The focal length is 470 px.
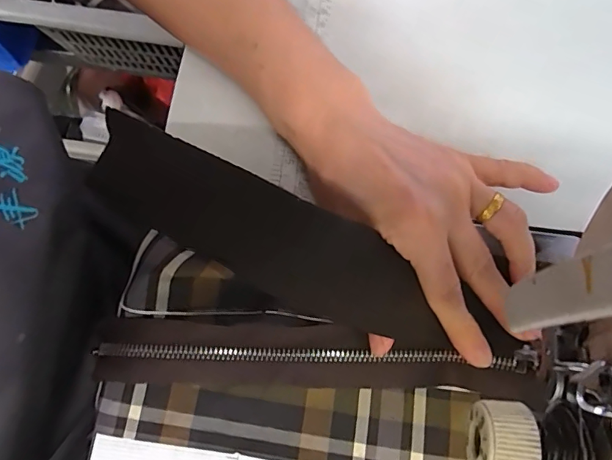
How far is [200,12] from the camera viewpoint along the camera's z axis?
0.25 m

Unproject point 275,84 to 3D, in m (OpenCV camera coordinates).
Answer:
(-0.016, -0.075, 0.242)

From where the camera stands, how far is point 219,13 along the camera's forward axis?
0.25m

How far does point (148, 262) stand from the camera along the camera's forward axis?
244mm

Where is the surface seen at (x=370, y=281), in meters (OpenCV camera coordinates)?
(0.031, 0.025, 0.229)

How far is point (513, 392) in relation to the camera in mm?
227

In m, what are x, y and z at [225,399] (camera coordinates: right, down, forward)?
(-0.040, 0.085, 0.235)

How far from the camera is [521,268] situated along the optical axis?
0.23m

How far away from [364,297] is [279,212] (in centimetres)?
6.0

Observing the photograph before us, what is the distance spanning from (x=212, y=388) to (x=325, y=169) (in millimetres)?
123

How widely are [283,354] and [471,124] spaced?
0.18 meters

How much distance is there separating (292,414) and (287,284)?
0.06 metres

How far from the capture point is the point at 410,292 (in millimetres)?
230

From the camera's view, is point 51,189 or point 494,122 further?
point 494,122

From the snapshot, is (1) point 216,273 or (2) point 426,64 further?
(2) point 426,64

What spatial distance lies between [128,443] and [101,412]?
0.02m

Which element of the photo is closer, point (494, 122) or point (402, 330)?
point (402, 330)

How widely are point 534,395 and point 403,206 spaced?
0.11 meters

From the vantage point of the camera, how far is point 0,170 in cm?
20.2

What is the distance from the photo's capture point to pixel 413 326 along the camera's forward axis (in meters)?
0.24

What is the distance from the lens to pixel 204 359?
0.773ft
